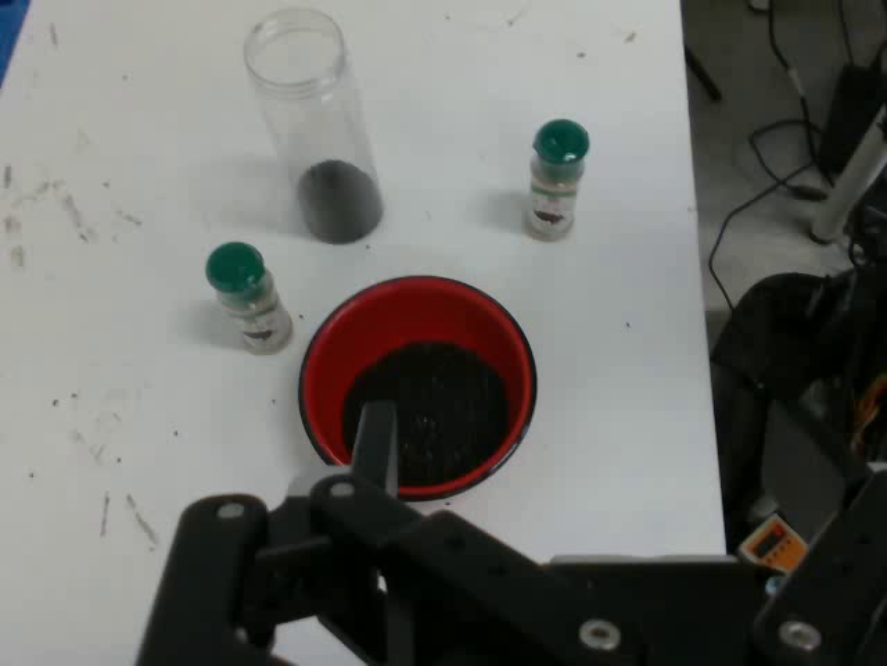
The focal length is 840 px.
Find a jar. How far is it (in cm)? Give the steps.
Location: (561, 139)
Opposite edges: (532, 176), (578, 182)
Size in pixels = √((578 − 532)² + (182 − 176)²) = 46 px
True size ≈ 3.3 cm
Depth = focal length × true size ÷ size in pixels = 840 × 3.3 ÷ 46 = 60.3 cm
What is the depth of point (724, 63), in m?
1.38
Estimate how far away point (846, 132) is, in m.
1.26
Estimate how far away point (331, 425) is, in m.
0.56
